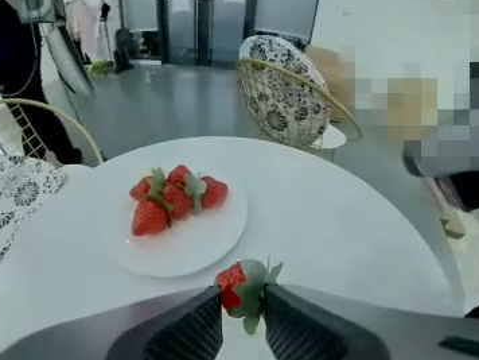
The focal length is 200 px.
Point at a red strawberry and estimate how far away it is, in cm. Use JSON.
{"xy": [172, 194], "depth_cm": 19.0}
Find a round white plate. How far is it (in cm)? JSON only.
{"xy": [193, 243], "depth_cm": 17.8}
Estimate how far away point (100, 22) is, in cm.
241.1
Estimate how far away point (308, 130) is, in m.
0.60
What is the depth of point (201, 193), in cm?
19.7
